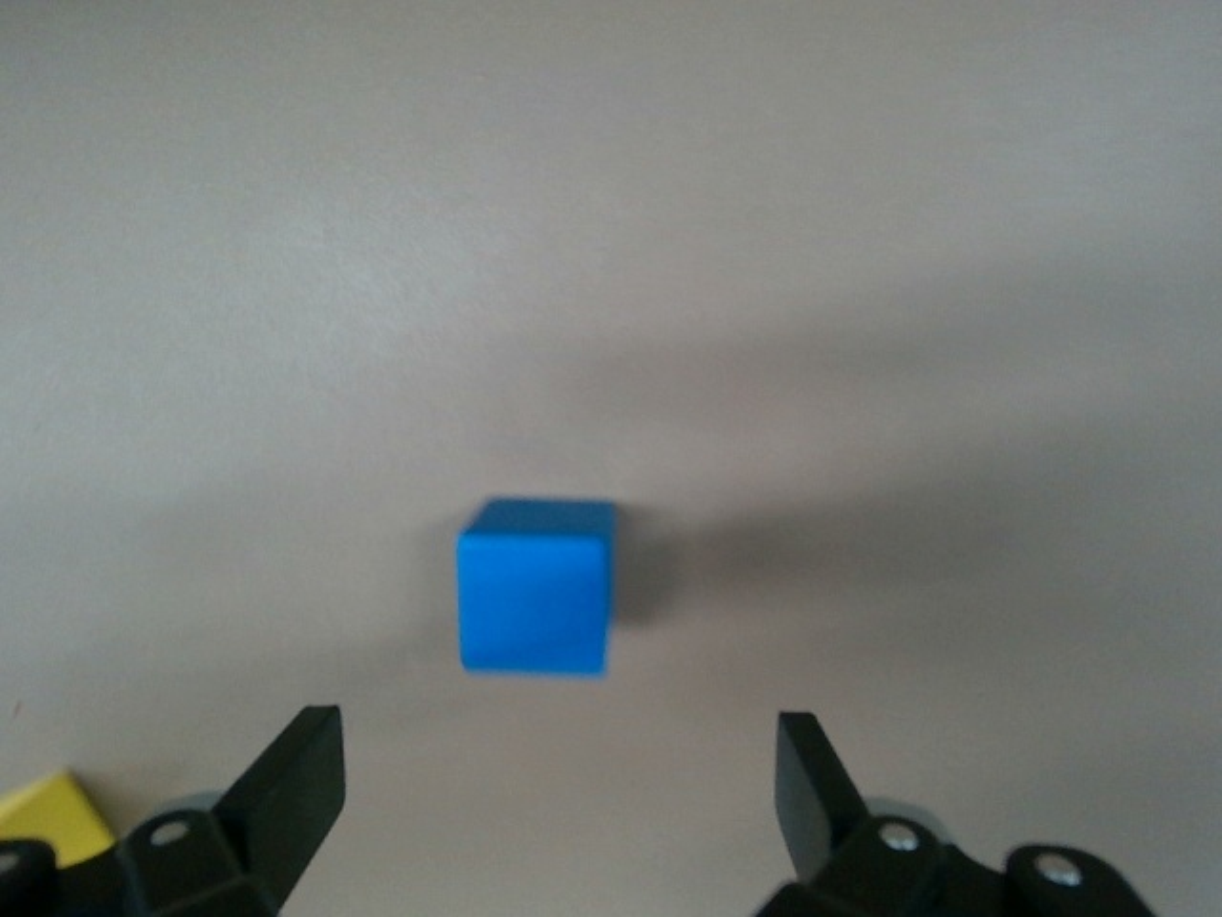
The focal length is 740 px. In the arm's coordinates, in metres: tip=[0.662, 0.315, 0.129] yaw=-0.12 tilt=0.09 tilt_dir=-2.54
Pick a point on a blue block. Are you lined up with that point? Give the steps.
Blue block: at (537, 558)
Going straight down, the gripper lands at: (598, 595)
Gap right in the picture ~ -0.020 m
Gap up in the picture ~ 0.013 m
Picture right, in the arm's axes = (cos(yaw), sin(yaw)) = (cos(-0.12), sin(-0.12)) = (0.993, -0.120)
Picture up, in the arm's axes = (-sin(yaw), cos(yaw)) = (0.120, 0.993)
Move = gap right * picture right + gap up * picture up = -0.020 * (0.993, -0.120) + 0.013 * (0.120, 0.993) = (-0.018, 0.015) m
Target = tip + move = (0.662, 0.315) + (-0.018, 0.015) = (0.644, 0.330) m
Distance to move = sqrt((-0.018)**2 + 0.015**2) = 0.023 m
Lined up (within 0.02 m)? 0.023 >= 0.02, so no
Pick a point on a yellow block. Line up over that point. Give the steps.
Yellow block: at (48, 810)
Going straight down, the gripper lands at: (598, 595)
Gap right in the picture ~ -0.245 m
Gap up in the picture ~ -0.116 m
Picture right, in the arm's axes = (cos(yaw), sin(yaw)) = (cos(-0.12), sin(-0.12)) = (0.993, -0.120)
Picture up, in the arm's axes = (-sin(yaw), cos(yaw)) = (0.120, 0.993)
Move = gap right * picture right + gap up * picture up = -0.245 * (0.993, -0.120) + (-0.116) * (0.120, 0.993) = (-0.257, -0.086) m
Target = tip + move = (0.662, 0.315) + (-0.257, -0.086) = (0.405, 0.229) m
Distance to move = sqrt((-0.257)**2 + (-0.086)**2) = 0.271 m
Lined up already (within 0.02 m)? 0.271 >= 0.02, so no
